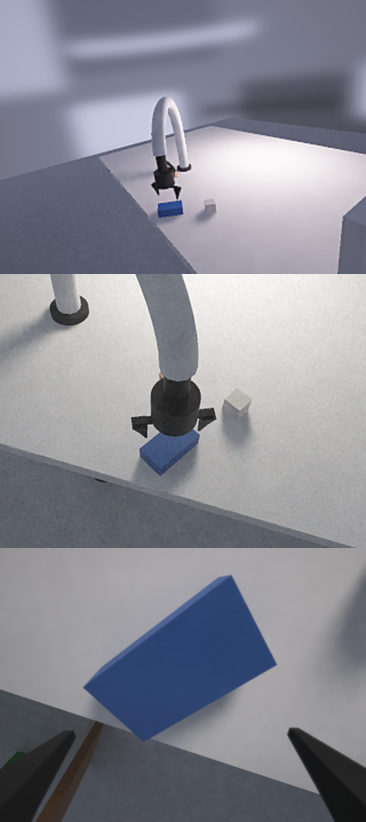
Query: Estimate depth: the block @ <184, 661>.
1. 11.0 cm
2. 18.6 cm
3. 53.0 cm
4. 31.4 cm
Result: 1. 11.0 cm
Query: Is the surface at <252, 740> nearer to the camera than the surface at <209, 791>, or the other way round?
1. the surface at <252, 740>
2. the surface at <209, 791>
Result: 1. the surface at <252, 740>
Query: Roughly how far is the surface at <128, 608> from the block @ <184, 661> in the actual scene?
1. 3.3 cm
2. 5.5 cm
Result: 2. 5.5 cm
